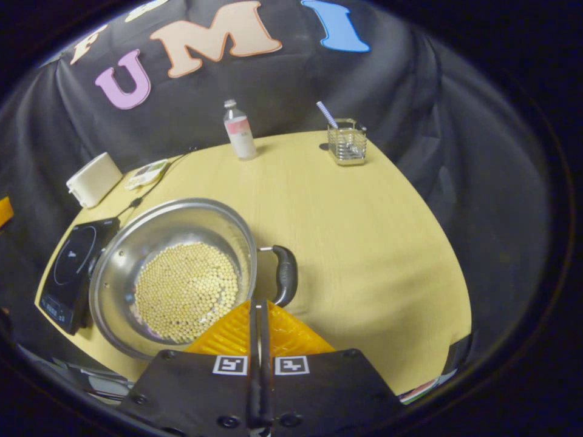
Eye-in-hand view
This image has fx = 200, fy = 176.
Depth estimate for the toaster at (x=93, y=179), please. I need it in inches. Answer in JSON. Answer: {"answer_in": 17.0}
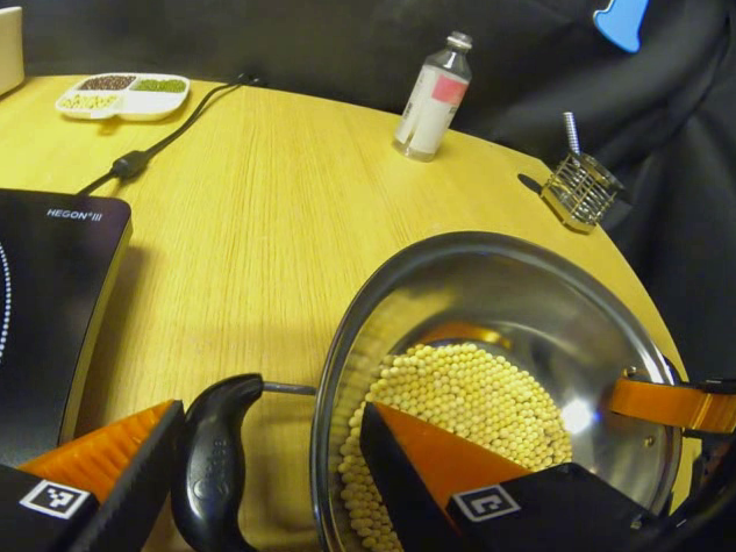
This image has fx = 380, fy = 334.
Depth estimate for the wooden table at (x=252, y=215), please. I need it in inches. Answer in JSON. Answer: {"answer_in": 10.4}
